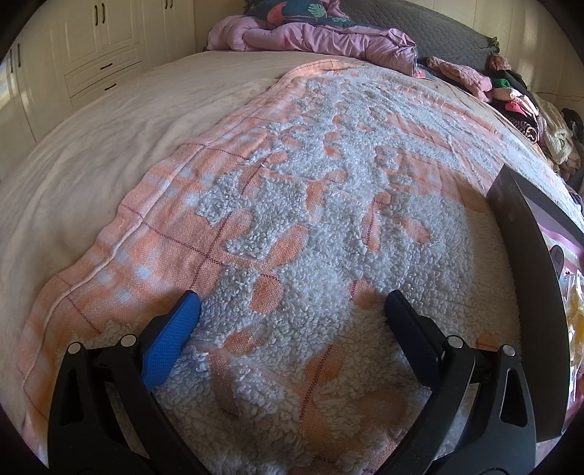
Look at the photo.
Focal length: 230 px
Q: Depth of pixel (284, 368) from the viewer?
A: 7.7 cm
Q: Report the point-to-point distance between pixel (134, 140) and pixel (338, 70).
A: 46.4 cm
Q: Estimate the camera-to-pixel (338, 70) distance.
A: 42.4 cm
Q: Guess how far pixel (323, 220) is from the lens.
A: 12.4 cm
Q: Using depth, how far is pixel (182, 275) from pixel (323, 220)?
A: 8.1 cm
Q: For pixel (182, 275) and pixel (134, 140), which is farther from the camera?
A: pixel (134, 140)
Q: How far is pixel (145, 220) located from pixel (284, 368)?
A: 11.9 cm
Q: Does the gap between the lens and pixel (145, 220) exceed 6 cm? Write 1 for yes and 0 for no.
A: 1
